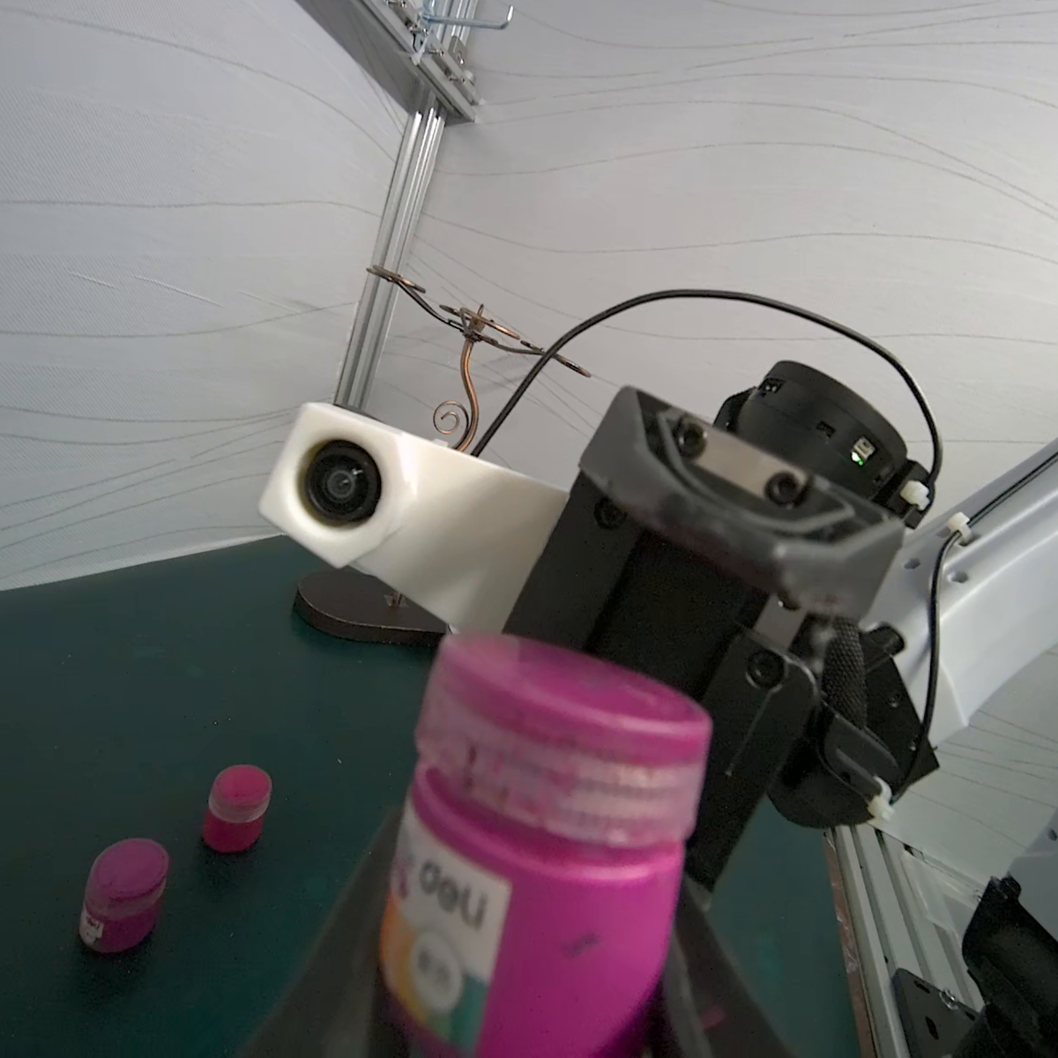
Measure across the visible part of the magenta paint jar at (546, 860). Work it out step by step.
Physical span ≈ 3.3 cm
Edge pixels: (399, 834), (680, 885)
Apparent span = √((680 - 399)² + (885 - 834)²) = 286 px
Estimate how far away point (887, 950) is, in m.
0.47
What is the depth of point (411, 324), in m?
0.78
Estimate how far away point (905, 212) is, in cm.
58.3
